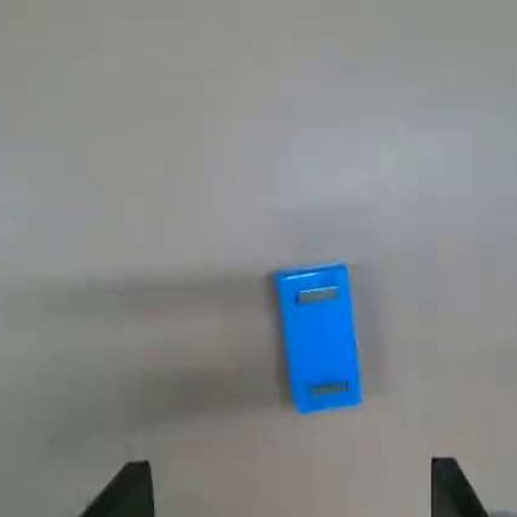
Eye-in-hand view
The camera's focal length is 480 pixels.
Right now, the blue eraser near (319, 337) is 20.9 centimeters from the gripper tips.
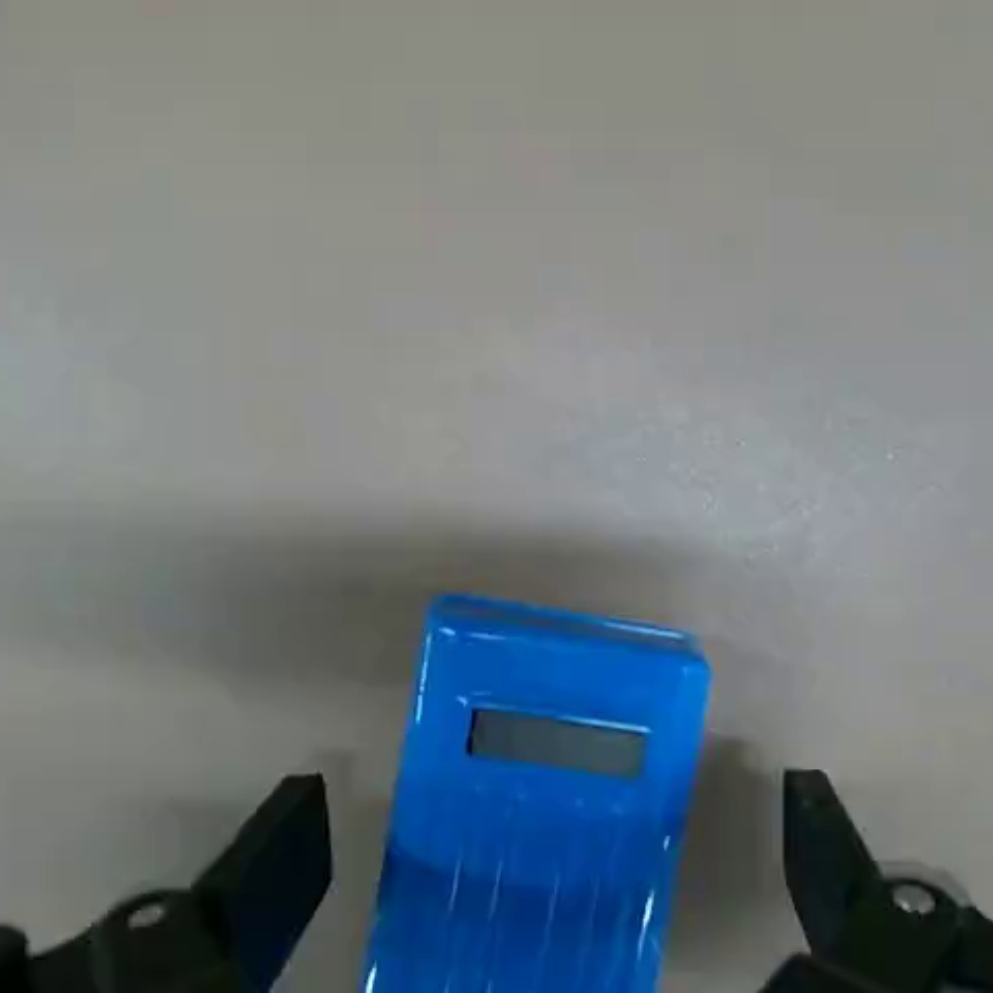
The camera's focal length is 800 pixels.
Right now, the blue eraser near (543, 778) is 1.9 centimeters from the gripper tips.
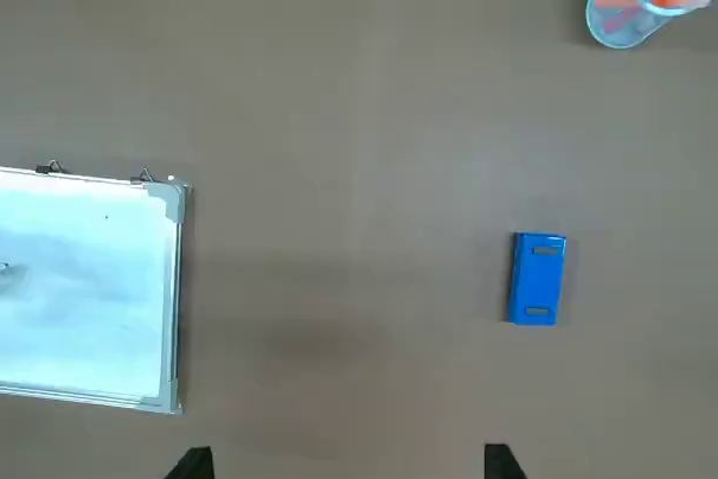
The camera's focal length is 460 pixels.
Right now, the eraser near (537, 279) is 43.2 centimeters from the gripper tips.
